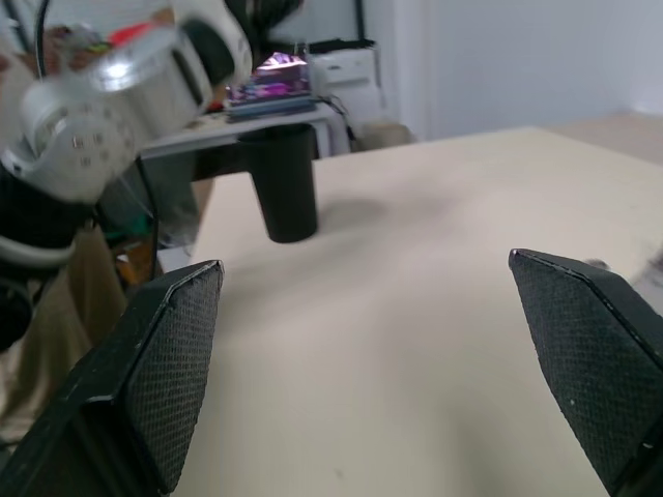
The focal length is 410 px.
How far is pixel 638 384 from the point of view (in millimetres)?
60

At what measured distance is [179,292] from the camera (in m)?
0.076

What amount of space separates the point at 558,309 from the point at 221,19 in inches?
12.09

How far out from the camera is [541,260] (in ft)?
0.293

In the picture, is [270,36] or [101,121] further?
[270,36]

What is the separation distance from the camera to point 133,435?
0.192 feet

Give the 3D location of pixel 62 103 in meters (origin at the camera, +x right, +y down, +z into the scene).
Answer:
(-0.163, -0.088, 0.248)

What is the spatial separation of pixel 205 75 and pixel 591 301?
0.302 m

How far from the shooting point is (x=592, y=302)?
0.233 feet

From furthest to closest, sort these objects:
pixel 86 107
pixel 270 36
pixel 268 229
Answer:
1. pixel 268 229
2. pixel 270 36
3. pixel 86 107

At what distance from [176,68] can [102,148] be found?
0.247ft

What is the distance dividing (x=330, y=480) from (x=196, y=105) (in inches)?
10.47

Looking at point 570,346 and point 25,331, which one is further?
point 25,331

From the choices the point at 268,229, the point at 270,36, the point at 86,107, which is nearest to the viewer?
the point at 86,107

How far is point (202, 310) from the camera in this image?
0.087m

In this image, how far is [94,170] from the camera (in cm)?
27.2

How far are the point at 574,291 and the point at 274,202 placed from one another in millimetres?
388

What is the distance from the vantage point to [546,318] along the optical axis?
0.281ft

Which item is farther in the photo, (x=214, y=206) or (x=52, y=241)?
(x=214, y=206)

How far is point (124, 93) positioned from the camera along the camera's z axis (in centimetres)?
26.7

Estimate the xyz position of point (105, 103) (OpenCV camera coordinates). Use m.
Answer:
(-0.144, -0.093, 0.262)

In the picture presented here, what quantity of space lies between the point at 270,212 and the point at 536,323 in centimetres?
38.5

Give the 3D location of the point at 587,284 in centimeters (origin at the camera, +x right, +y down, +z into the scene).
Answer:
(4.7, 0.7, 7.3)
